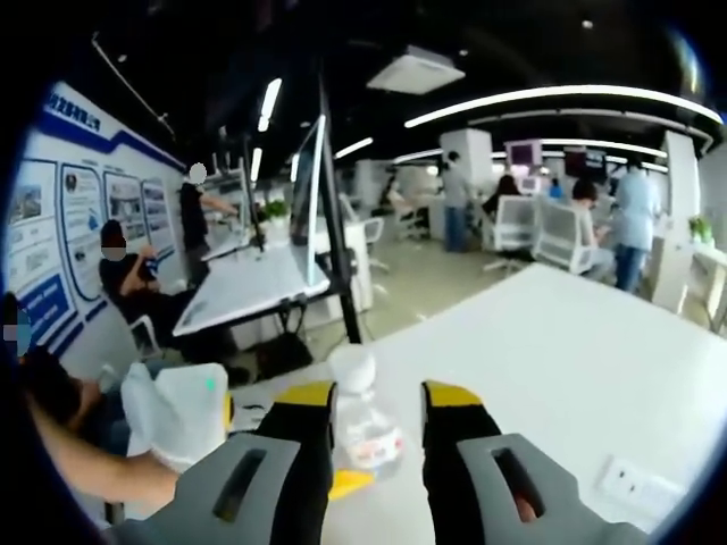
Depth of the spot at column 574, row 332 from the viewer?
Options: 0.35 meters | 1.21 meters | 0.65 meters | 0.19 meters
0.35 meters
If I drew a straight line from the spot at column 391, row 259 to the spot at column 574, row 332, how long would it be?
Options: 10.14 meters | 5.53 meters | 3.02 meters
3.02 meters
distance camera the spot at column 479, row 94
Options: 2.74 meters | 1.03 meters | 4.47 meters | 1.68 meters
2.74 meters
